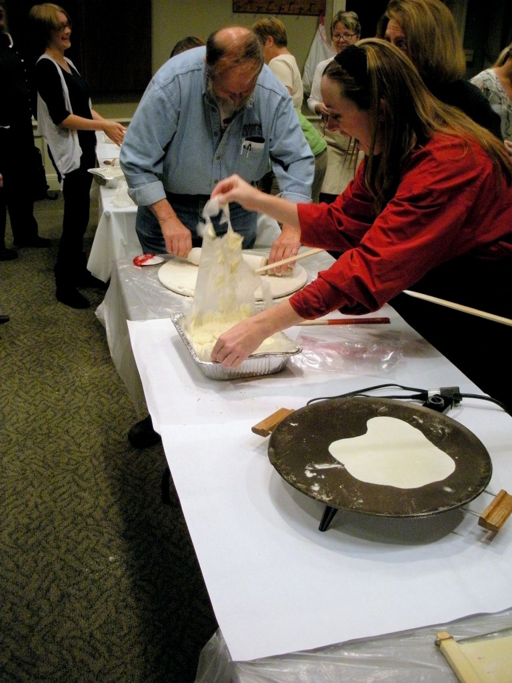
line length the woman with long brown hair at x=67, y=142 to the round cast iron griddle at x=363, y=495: 2.86m
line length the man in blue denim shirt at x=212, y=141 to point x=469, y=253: 0.96m
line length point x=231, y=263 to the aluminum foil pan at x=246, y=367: 0.30m
